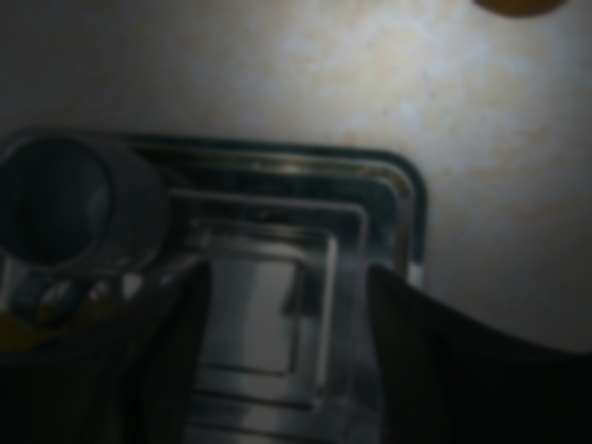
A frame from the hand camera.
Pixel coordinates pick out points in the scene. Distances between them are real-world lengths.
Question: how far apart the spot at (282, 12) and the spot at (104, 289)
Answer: about 10.4 in

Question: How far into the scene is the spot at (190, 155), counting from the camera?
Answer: about 11.9 in

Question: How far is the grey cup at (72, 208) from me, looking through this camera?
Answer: about 11.3 in

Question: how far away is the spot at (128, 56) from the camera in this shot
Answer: about 12.6 in

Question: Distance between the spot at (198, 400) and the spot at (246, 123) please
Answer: about 8.4 in

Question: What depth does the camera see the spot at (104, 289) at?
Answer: about 12.0 in

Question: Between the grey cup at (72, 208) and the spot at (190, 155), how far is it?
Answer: about 3.7 in

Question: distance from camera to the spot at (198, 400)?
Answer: about 11.4 in

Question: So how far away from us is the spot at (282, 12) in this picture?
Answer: about 12.2 in

